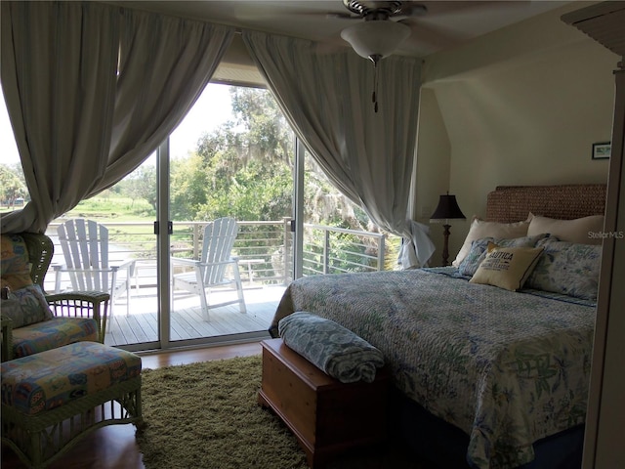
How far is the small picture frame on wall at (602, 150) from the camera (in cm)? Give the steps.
Edges: (591, 150), (610, 150)
Physical span ~ 13.3 cm
Span in pixels = 610 - 591 = 19 px
Focal length ~ 460 px
Depth = focal length * physical span / span in pixels = 460 * 13.3 / 19 = 322.0 cm
